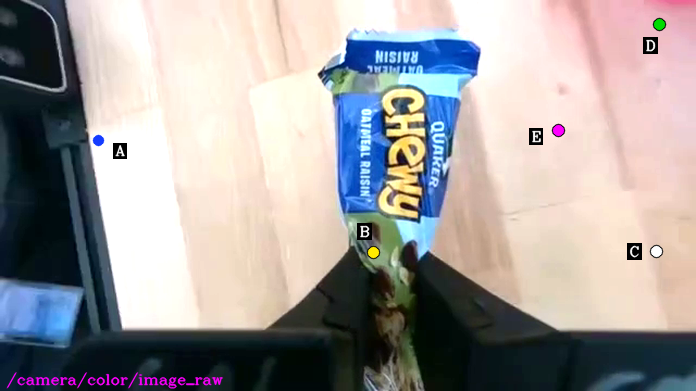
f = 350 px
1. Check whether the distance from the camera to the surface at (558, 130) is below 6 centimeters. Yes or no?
No
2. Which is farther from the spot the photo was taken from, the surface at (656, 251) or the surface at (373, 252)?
The surface at (656, 251)
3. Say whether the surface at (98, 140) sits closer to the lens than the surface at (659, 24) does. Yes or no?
No
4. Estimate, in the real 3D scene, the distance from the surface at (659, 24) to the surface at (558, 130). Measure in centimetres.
Approximately 4.5 centimeters
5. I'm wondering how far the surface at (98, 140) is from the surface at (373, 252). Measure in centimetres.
Approximately 14.9 centimeters
